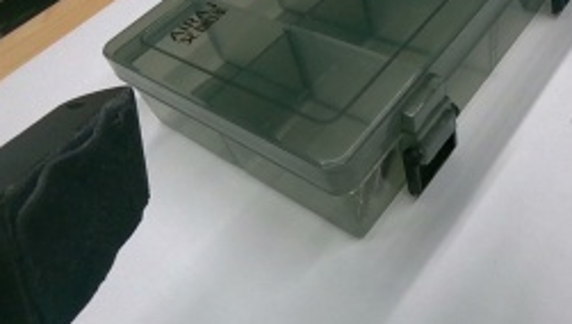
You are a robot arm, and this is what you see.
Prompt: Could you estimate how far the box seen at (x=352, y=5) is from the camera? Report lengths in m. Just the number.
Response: 0.223

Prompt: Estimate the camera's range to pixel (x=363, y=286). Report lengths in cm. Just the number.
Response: 16.6

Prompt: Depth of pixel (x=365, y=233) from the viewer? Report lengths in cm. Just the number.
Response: 17.7

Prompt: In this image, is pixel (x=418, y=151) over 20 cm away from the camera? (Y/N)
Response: N

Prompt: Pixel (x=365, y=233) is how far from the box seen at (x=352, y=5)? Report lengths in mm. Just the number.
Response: 108

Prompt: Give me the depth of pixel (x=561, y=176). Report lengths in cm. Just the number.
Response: 16.8

